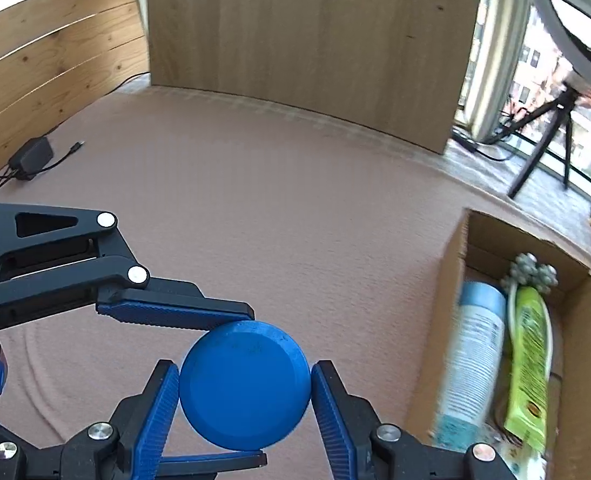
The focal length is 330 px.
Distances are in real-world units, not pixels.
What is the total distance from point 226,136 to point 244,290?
248 millimetres

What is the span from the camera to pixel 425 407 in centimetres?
17.4

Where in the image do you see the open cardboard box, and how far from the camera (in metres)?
[451,285], 0.227 metres

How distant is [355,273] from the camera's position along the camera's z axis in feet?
0.944

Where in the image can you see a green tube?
[530,366]

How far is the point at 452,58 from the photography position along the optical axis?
0.355m

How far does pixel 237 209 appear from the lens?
33.3cm

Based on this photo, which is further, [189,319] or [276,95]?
[276,95]

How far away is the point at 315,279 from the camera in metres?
0.280

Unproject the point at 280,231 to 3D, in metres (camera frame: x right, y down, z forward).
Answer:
(-0.014, -0.008, 0.314)

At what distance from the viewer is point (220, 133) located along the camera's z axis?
43.6 centimetres

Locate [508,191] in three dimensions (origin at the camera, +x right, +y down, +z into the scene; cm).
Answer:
(30.0, -7.6, 39.7)

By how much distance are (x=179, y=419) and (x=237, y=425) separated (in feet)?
0.422

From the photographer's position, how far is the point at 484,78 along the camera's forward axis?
42.5 centimetres

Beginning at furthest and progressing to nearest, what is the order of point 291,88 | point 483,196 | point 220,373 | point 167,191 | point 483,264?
point 291,88, point 483,196, point 167,191, point 483,264, point 220,373

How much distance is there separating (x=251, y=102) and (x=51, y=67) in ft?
1.239

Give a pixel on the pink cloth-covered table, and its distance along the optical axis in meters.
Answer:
[241,187], 0.356 meters

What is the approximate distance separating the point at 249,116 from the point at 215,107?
0.068 m

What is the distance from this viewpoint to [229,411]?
10.0 cm

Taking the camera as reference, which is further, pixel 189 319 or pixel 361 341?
pixel 361 341

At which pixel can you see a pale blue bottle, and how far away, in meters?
(470, 355), 0.200 meters
